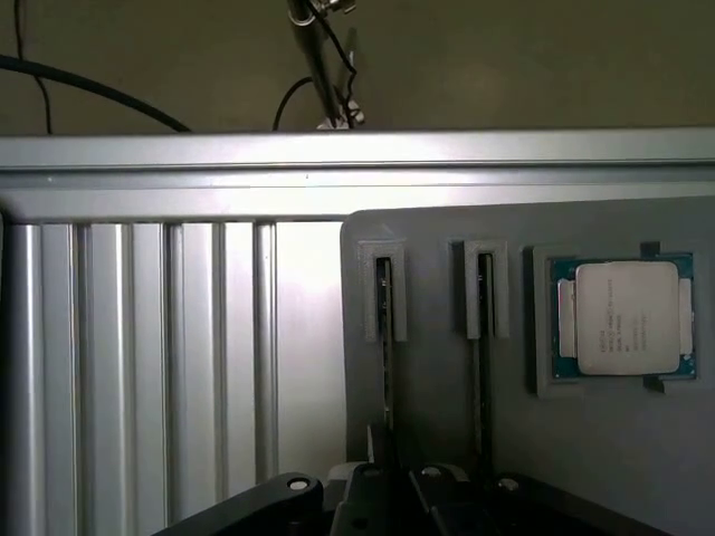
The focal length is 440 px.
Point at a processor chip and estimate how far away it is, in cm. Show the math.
Location: (627, 298)
Edge pixels: (627, 261), (627, 374)
Size in the image = 374 − 261 = 113 px
Actual size ≈ 4.2 cm
Depth = focal length × actual size / size in the image = 440 × 4.2 / 113 = 16.4 cm
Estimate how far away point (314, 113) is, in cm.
102.3
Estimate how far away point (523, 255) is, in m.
0.171
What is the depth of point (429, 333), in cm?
17.4
